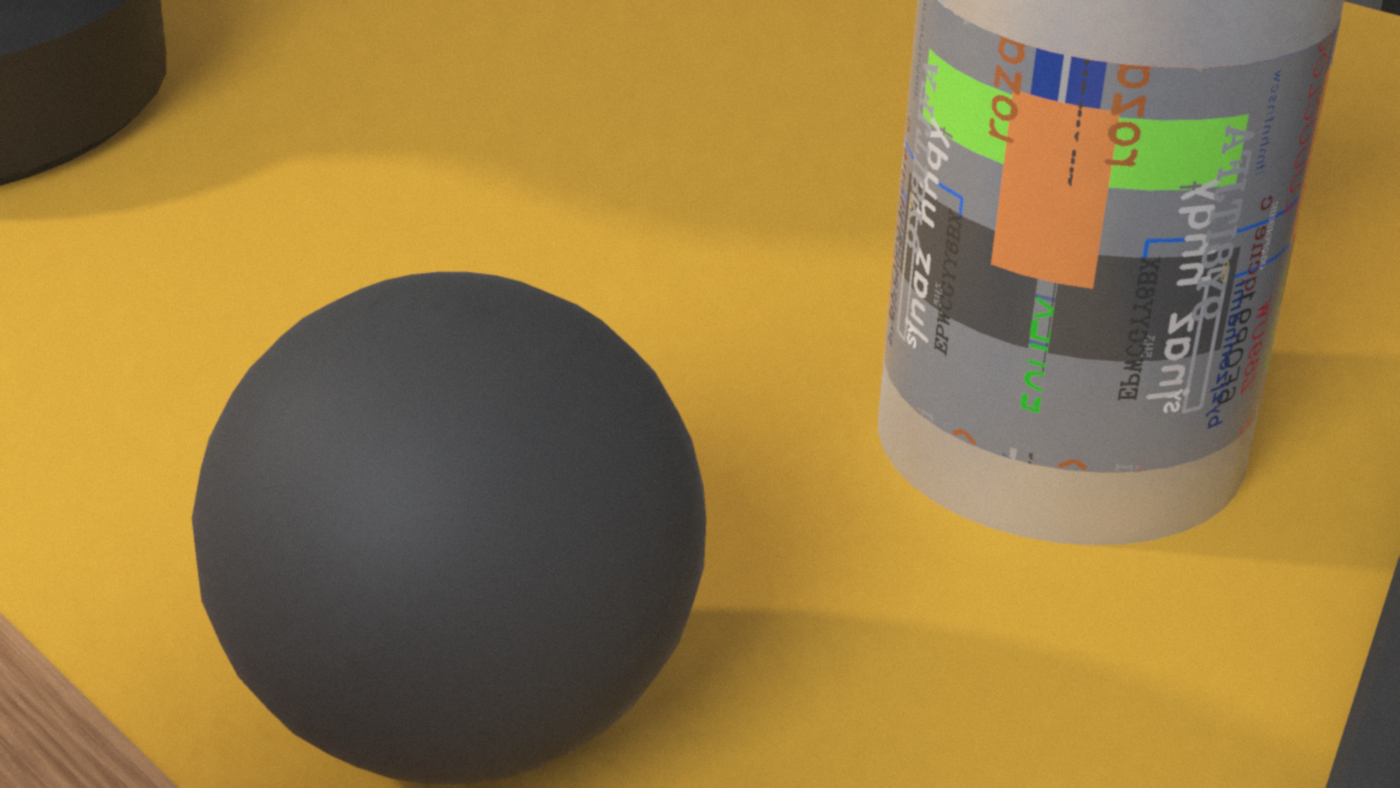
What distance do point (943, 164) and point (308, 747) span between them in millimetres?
135

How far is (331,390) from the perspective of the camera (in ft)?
0.894

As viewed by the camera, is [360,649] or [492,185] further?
[492,185]

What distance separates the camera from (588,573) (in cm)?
27.1

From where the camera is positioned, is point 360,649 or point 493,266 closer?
point 360,649

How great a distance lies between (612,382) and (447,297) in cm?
2.5

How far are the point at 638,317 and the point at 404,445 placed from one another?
0.159 m

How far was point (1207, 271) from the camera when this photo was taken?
33.7cm

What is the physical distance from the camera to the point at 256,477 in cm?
27.3

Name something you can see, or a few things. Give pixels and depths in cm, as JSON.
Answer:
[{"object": "ball", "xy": [449, 528], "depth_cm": 26.5}]

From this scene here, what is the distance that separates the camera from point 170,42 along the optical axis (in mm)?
529

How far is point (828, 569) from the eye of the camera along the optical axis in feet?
1.163

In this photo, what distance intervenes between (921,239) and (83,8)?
0.207m

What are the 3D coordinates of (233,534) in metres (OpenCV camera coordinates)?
(-0.060, 0.018, 0.275)

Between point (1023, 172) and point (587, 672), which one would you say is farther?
point (1023, 172)

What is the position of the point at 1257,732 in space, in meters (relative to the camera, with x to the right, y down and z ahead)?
(0.085, 0.051, 0.324)

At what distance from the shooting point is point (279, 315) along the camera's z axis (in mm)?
418

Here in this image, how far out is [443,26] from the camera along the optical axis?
543mm
